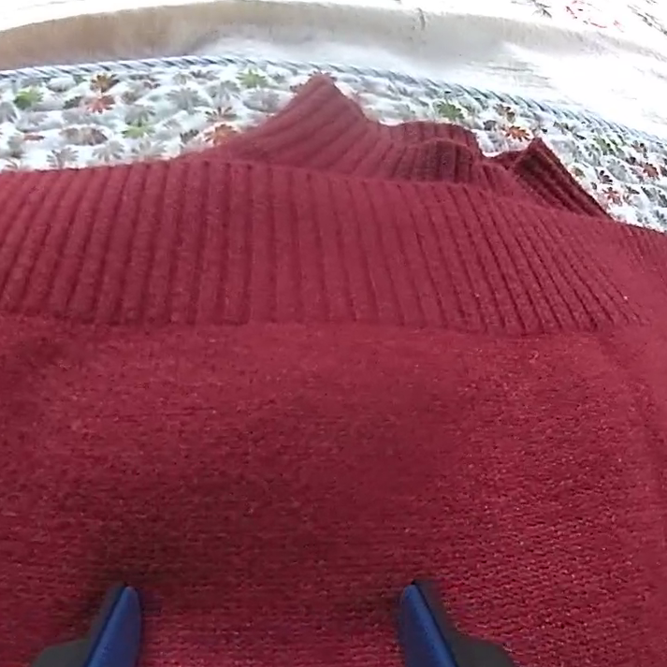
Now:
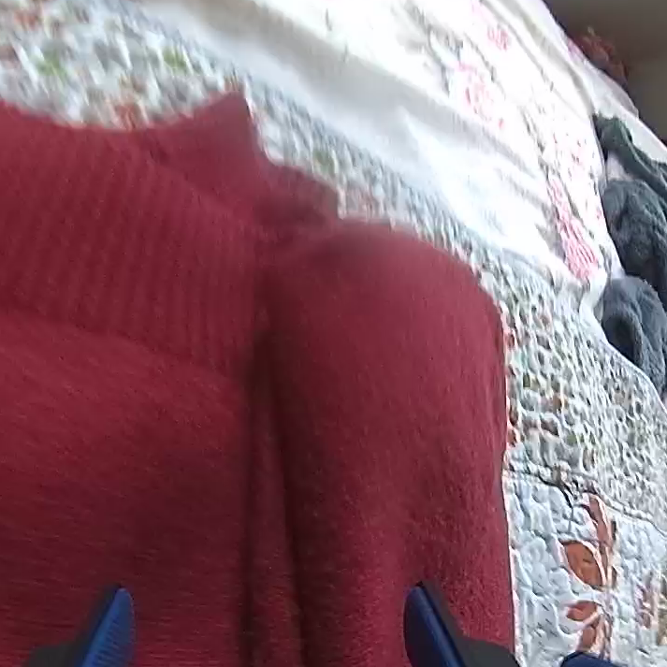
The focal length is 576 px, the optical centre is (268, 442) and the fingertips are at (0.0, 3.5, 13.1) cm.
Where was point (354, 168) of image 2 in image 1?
[485, 110]
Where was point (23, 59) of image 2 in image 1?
[109, 133]
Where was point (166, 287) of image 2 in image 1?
[310, 262]
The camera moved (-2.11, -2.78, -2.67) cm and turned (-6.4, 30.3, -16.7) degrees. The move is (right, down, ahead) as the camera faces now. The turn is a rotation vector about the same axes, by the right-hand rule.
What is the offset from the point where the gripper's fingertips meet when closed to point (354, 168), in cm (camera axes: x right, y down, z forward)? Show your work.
In image 1: (485, 110)
Lens distortion: too large to triangulate
Estimated depth ~ 28.4 cm
Right of the camera ~ 4.6 cm
Down from the camera ~ -14.8 cm
From the fingertips = (right, down, depth) - fingertips = (4.6, -14.8, 28.4) - (0.0, 3.5, 13.1) = (4.6, -18.3, 15.3) cm
Would closing now pinch that exact spot? no
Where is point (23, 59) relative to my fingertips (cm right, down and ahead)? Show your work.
In image 1: (109, 133)
Lens distortion: too large to triangulate
Estimated depth ~ 16.2 cm
Right of the camera ~ -8.9 cm
Down from the camera ~ -14.0 cm
From the fingertips = (right, down, depth) - fingertips = (-8.9, -14.0, 16.2) - (0.0, 3.5, 13.1) = (-8.9, -17.5, 3.1) cm
Would closing now pinch that exact spot? no
